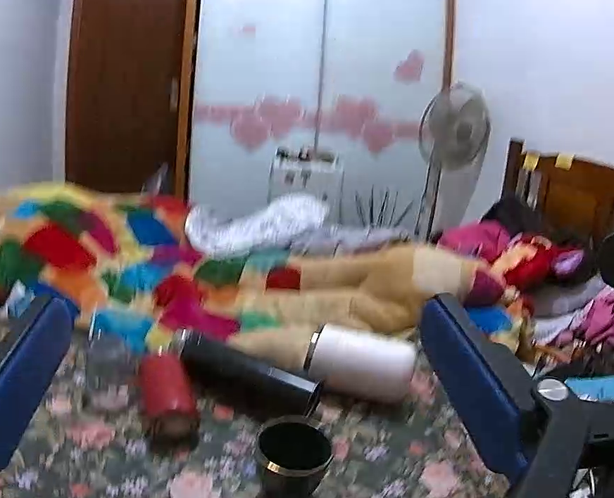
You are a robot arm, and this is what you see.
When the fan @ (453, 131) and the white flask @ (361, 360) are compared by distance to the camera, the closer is the white flask.
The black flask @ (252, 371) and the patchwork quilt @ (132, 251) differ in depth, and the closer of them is the black flask.
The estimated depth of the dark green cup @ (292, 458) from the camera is 0.41 metres.
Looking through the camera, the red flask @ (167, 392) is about 0.46 metres away.
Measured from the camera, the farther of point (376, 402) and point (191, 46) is point (191, 46).
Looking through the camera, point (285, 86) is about 2.25 metres away.
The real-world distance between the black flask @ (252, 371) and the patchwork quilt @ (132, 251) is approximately 0.72 metres.
